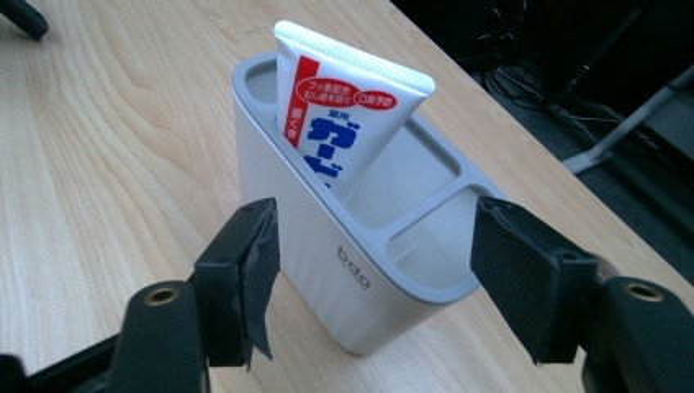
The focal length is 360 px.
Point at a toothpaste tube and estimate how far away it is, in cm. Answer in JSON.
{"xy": [351, 95], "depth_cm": 12.4}
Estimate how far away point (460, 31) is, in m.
1.49
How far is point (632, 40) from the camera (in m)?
1.50
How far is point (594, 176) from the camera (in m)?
1.48
